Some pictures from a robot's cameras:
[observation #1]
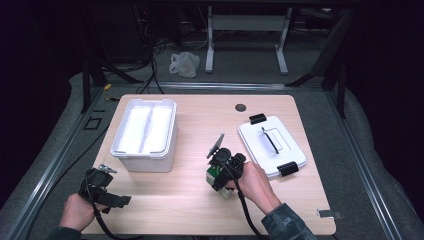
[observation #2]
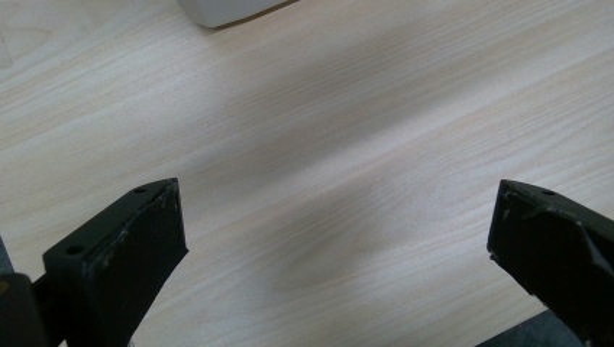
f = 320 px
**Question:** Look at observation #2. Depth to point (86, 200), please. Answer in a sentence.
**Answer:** From the lens, point (86, 200) is about 15.9 cm away.

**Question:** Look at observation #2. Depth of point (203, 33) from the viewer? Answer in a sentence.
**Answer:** In camera coordinates, point (203, 33) has a depth of 16.7 cm.

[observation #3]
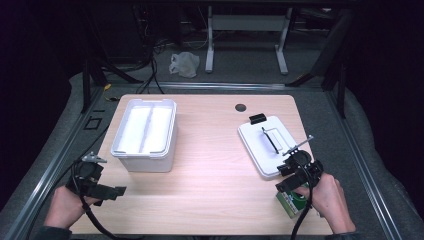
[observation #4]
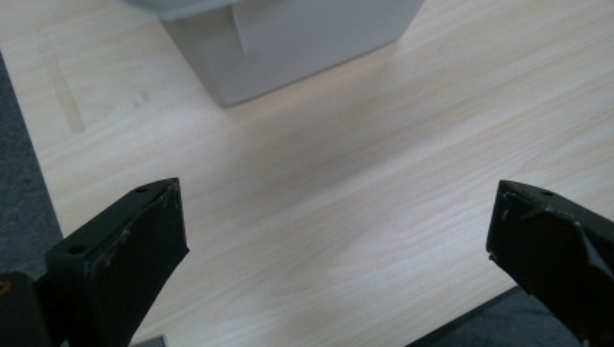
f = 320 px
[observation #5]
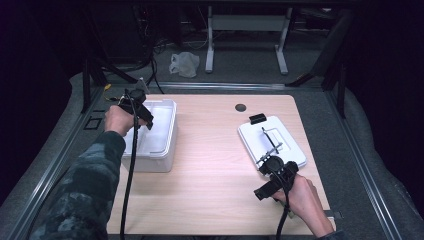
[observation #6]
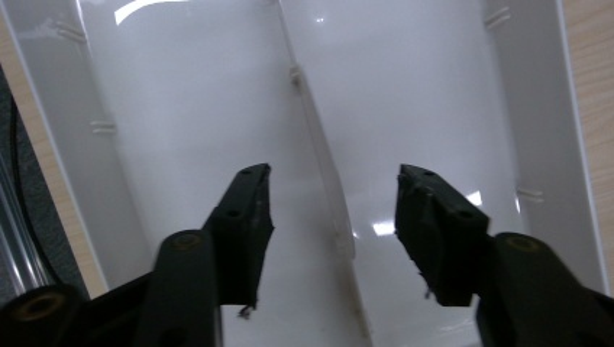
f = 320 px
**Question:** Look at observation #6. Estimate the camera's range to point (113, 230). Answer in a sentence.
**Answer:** The range from the camera to point (113, 230) is 20.7 cm.

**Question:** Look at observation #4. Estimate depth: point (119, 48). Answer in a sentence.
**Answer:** The estimated depth of point (119, 48) from the camera is 23.8 cm.

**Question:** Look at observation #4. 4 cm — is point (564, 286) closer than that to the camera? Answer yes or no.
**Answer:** no

